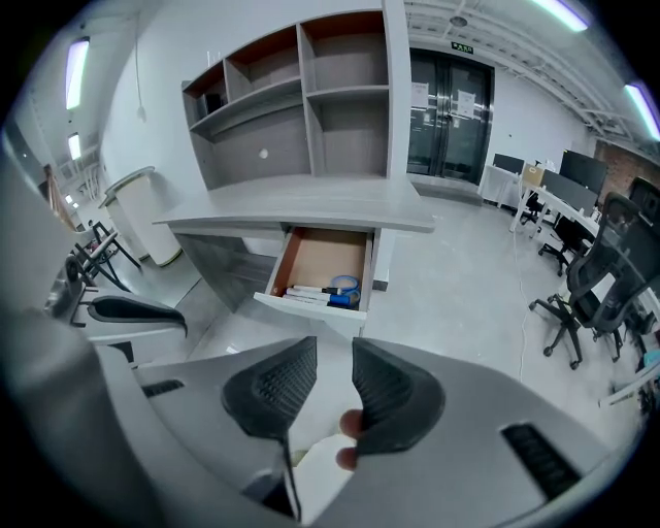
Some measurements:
Point column 431, row 284 lies at roughly 98.6 cm from the camera.
The distance separating point column 366, row 132 and point column 338, row 168 is roughly 17.2 cm.
The range from the camera to point column 327, row 391 is 57.7 cm.
The distance between the lens and point column 366, row 132 is 45.5 cm.
